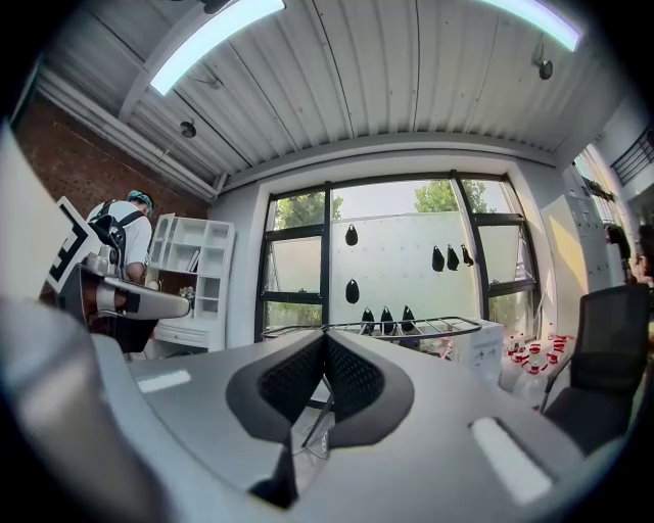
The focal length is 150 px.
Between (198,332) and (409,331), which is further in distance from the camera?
(409,331)

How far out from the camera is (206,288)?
159.1 cm

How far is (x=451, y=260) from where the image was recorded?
1381 millimetres

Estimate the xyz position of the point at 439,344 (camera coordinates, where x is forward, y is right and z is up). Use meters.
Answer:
(1.324, 1.214, -0.962)

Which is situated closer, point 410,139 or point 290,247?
point 410,139

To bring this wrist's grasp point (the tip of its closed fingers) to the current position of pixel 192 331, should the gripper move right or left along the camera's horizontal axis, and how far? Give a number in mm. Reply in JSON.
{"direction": "left", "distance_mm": 1143}

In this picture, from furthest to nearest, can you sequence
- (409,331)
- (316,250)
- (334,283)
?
(316,250)
(334,283)
(409,331)

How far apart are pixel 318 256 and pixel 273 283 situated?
2.438 feet

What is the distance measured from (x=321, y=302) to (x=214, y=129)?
2.426 metres

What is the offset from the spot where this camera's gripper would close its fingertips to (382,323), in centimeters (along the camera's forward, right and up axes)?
(98.3, 42.6, -46.0)

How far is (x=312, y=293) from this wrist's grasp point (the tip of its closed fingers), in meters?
1.632

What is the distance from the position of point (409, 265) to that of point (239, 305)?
6.414 ft

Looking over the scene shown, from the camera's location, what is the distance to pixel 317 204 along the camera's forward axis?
2.007 metres

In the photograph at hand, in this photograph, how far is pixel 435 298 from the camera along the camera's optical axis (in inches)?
53.68

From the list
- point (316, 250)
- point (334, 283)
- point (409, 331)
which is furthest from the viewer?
point (316, 250)

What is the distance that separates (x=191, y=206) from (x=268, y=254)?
5.058ft

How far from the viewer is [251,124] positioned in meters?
1.329

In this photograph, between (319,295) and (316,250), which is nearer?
(319,295)

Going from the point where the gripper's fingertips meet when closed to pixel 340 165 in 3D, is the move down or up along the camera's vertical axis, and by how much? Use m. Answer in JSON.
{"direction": "up", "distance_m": 1.120}

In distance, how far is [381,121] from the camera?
1.335 meters

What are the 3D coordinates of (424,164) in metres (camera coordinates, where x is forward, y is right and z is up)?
(1.526, 1.164, 1.096)

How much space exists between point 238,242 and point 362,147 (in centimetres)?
189.1

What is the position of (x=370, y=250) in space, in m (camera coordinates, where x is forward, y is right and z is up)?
(1.681, 0.474, 0.059)

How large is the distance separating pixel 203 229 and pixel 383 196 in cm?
223.7

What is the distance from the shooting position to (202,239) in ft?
4.898

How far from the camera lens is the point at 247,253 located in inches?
68.91

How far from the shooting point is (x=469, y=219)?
132.9 centimetres
